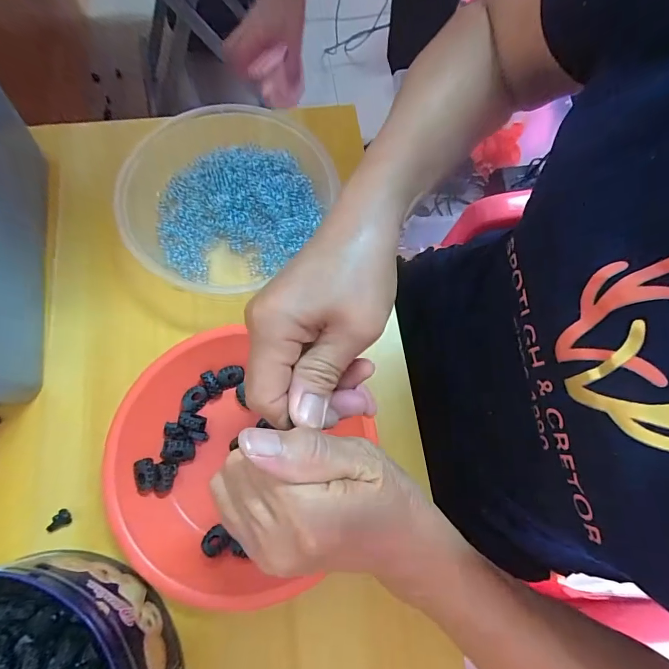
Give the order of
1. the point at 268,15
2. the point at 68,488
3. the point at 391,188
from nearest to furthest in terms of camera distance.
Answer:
1. the point at 391,188
2. the point at 68,488
3. the point at 268,15

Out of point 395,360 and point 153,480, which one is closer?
point 153,480

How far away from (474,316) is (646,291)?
22.1 centimetres

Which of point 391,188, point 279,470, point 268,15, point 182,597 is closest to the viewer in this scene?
point 279,470

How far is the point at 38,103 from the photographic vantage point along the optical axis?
107.5 centimetres

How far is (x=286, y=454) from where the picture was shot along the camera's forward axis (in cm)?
17.1

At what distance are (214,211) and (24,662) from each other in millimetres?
342

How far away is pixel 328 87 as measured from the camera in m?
1.189

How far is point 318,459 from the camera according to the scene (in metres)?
0.177

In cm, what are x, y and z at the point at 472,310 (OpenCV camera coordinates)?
(13.5, -2.3, 38.9)

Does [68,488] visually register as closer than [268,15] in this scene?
Yes

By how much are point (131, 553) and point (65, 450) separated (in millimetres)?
104

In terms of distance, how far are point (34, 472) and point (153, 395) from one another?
0.351ft

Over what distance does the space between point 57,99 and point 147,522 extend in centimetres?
125.4

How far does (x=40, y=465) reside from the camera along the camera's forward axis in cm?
31.0

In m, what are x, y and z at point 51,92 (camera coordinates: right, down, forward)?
(-0.750, -0.641, 1.054)

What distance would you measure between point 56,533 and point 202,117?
36.6 centimetres

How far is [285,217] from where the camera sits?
368 mm

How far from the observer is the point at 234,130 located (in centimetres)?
37.5

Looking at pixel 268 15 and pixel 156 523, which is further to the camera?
pixel 268 15

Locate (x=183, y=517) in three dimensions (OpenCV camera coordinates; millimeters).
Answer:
(-113, 136, 296)

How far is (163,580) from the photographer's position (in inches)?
10.64

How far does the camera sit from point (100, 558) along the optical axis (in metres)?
0.290
